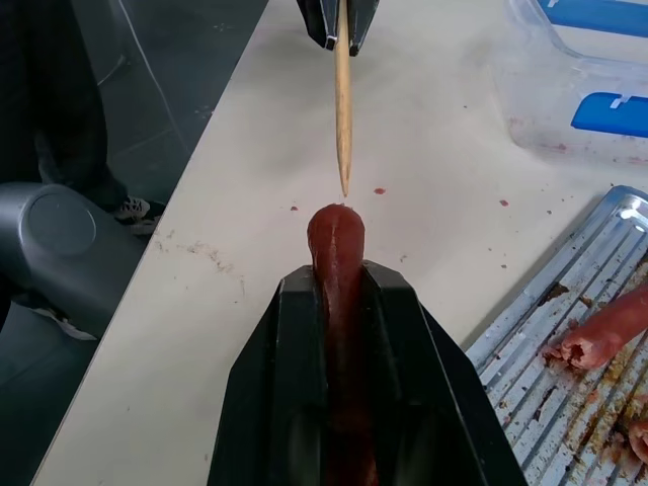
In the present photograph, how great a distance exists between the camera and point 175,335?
16.5 centimetres

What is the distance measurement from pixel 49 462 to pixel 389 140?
23.0 cm

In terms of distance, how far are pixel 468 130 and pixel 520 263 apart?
11.1 cm

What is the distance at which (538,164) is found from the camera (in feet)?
0.84

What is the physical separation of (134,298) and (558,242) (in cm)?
21.7

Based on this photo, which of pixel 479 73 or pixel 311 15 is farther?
pixel 479 73

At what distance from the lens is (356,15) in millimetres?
135

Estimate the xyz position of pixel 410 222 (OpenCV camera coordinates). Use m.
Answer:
(0.049, -0.010, 0.213)

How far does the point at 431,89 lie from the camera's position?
29.5cm

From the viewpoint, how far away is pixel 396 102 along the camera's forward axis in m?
0.28

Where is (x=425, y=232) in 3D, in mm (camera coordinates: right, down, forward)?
(56, -5, 209)

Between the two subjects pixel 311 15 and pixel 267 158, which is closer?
pixel 311 15

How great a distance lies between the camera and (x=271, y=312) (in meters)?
0.08

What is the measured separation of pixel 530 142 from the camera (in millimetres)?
264

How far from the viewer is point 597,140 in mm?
241

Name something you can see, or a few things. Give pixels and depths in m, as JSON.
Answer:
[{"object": "sausage", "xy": [336, 244], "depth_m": 0.087}]

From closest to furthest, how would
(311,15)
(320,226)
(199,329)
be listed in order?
1. (320,226)
2. (311,15)
3. (199,329)

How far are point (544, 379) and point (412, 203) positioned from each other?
0.11 metres
